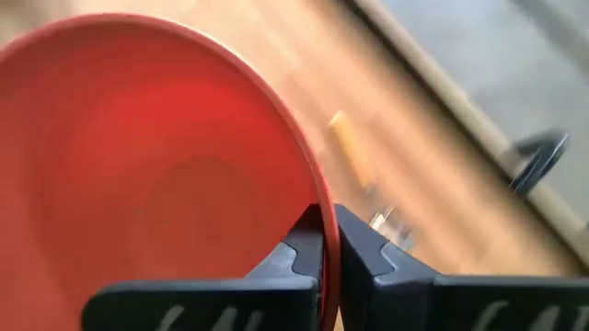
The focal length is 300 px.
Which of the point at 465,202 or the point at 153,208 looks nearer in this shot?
the point at 153,208

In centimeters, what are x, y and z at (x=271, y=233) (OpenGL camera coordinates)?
(-1.2, -3.0, -12.9)

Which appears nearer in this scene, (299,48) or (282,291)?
(282,291)

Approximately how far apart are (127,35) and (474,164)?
0.418 meters

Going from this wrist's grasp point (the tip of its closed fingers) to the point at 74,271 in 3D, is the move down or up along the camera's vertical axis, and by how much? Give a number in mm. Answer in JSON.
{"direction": "down", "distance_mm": 30}

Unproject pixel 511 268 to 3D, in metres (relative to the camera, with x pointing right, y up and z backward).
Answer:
(0.269, -0.132, -0.375)

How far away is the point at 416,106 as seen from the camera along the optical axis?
1.338 feet

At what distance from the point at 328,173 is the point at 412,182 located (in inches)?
4.40

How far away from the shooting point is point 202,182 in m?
0.138

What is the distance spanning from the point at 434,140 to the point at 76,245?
39.5 cm

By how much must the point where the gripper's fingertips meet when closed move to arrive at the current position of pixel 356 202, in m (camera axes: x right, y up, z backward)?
(0.063, -0.030, -0.276)

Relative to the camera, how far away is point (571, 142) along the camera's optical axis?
0.405 meters

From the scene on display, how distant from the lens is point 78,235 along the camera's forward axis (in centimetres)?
13.7

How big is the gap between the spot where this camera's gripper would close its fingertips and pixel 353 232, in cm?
2.8

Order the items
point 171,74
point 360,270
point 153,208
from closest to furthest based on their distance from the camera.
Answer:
point 360,270
point 171,74
point 153,208

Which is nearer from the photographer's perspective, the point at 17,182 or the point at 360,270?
the point at 360,270

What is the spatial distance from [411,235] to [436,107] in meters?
0.178

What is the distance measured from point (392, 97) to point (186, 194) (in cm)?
34.2

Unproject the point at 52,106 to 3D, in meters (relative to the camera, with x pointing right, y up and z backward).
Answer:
(-0.099, 0.024, -0.119)

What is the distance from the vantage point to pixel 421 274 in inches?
2.34

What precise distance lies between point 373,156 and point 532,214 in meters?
0.221

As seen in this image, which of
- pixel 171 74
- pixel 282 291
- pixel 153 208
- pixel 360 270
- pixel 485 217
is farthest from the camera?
pixel 485 217

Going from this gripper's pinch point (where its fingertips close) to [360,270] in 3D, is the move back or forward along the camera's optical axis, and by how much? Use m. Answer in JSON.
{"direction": "back", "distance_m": 0.042}

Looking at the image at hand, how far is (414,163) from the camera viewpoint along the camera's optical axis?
15.55 inches

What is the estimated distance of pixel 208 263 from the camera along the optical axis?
13.8cm

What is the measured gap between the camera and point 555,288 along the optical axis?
0.035 m

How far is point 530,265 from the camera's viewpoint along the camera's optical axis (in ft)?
1.235
